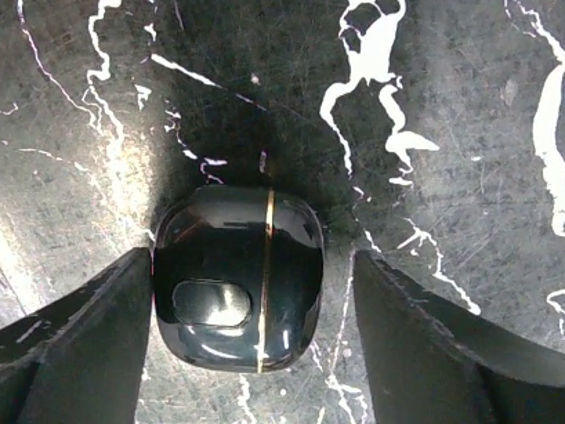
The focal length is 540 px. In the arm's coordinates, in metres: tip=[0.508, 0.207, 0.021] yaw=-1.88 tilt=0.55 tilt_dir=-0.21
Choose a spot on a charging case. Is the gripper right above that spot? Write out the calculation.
Charging case: at (238, 281)
Going straight down, the gripper lands at: (249, 259)
Error right in the image ≈ -0.002 m
Error up in the image ≈ 0.002 m
Image right, in the arm's axes = (cos(yaw), sin(yaw)) = (cos(-1.88), sin(-1.88)) = (-0.304, -0.953)
Image up, in the arm's axes = (-sin(yaw), cos(yaw)) = (0.953, -0.304)
Move = error right × image right + error up × image up = -0.002 × (-0.304, -0.953) + 0.002 × (0.953, -0.304) = (0.003, 0.001) m
Goal = tip + move = (0.508, 0.207) + (0.003, 0.001) = (0.511, 0.208) m
Length of the move = √(0.003² + 0.001²) = 0.003 m
Lined up (within 0.02 m)? 0.003 < 0.02, so yes
